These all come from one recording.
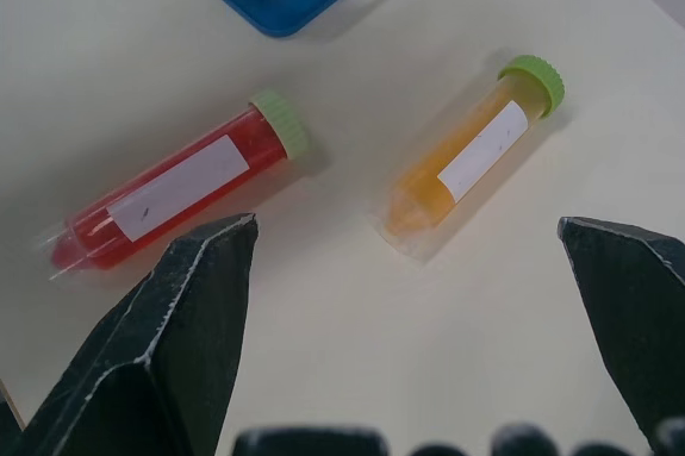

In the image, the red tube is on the left.
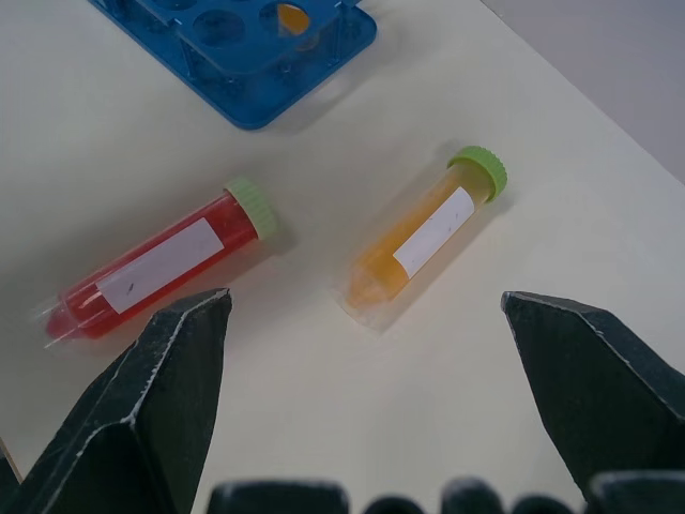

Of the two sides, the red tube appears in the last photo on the left.
